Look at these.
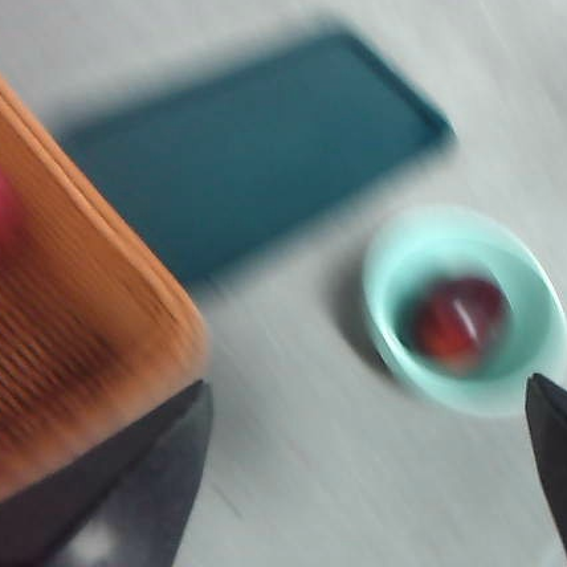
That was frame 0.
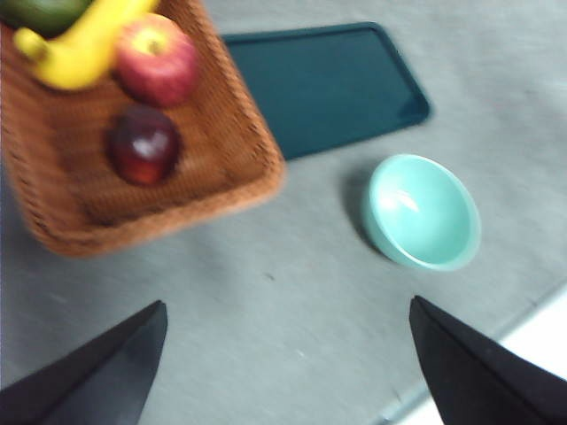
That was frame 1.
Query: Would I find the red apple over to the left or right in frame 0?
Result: Right
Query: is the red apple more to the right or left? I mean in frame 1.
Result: Left
